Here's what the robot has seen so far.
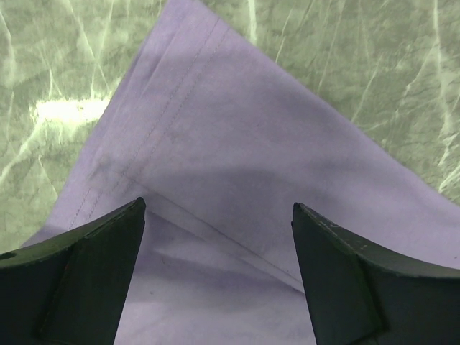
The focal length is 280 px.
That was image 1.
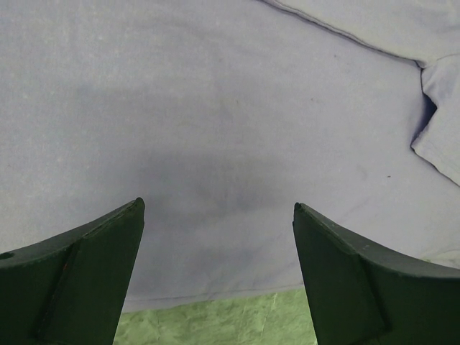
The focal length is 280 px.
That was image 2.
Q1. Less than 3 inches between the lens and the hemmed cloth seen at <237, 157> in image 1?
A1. No

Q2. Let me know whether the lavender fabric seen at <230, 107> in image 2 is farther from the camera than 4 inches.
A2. Yes

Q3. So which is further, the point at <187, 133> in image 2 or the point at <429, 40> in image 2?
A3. The point at <429, 40> in image 2

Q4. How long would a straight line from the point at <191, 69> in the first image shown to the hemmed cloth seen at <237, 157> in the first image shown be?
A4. 2 inches

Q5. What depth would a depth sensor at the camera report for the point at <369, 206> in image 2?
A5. 11 inches

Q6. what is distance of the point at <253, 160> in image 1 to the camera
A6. 6 inches

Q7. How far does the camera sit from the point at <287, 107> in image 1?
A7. 6 inches

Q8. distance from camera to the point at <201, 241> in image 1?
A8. 7 inches

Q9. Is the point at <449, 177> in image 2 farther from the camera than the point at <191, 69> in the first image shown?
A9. Yes

